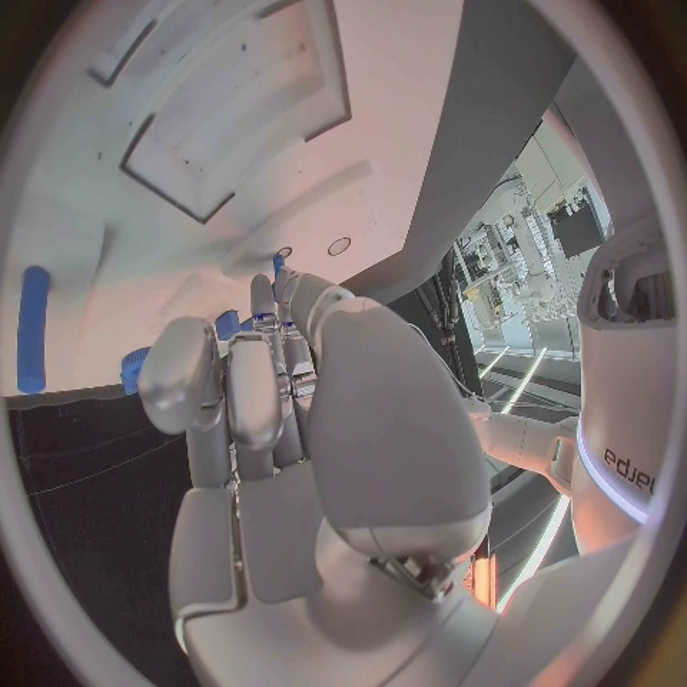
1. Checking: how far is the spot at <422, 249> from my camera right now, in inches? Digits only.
11.6
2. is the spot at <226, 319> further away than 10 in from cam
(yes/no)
no
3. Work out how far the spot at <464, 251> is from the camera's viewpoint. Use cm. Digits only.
263.4
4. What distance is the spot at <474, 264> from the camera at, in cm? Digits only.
262.4
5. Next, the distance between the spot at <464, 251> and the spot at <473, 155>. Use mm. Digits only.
3381
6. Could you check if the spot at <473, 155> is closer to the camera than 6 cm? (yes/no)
no
